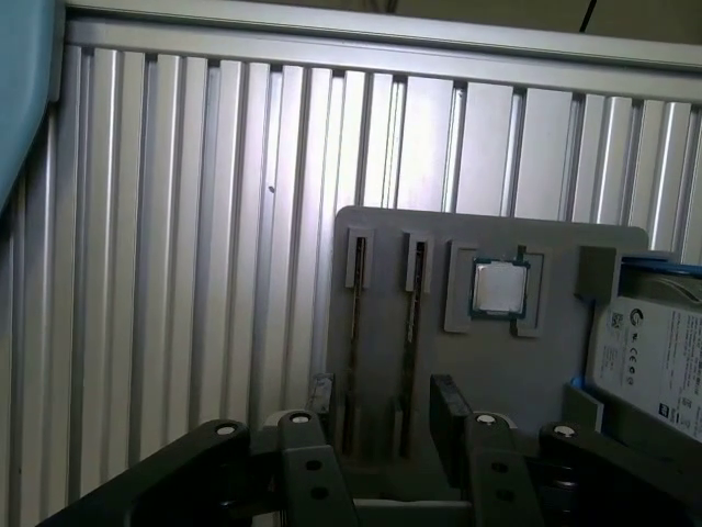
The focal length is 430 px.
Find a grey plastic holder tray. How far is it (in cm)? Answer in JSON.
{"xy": [510, 367], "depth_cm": 28.7}
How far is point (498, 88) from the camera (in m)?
0.279
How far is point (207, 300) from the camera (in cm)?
28.7
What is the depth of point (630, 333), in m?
0.245
